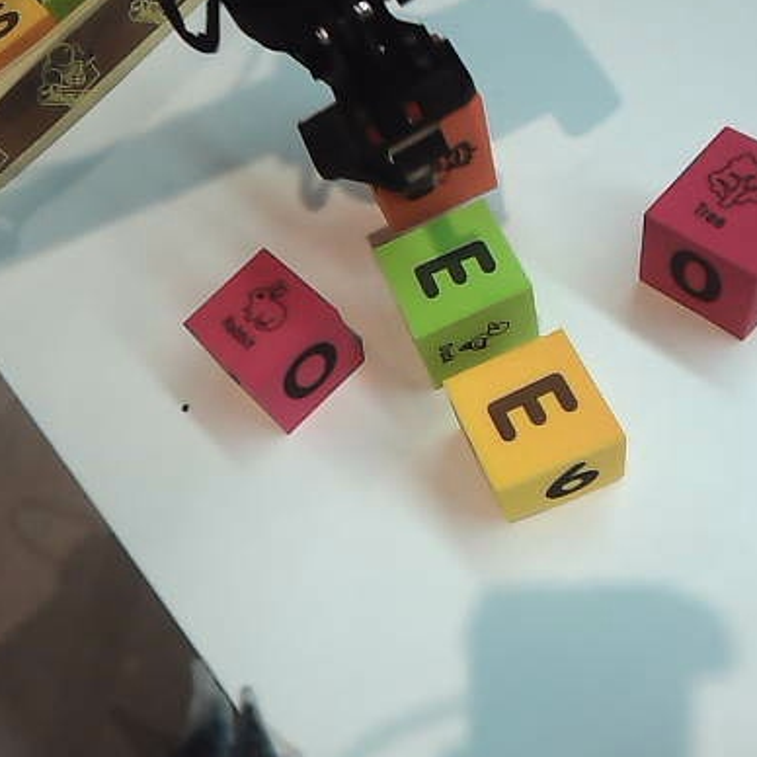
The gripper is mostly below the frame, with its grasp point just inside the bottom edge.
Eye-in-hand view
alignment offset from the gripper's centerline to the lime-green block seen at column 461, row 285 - right by 2 inches and down by 3 inches
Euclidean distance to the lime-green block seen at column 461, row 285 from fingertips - 11 inches
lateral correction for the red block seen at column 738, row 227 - right
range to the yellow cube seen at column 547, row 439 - 13 inches
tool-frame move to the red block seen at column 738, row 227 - right by 6 inches, down by 2 inches and forward by 10 inches
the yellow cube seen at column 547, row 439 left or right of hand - right
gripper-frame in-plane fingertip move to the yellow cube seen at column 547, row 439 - right by 4 inches and down by 4 inches
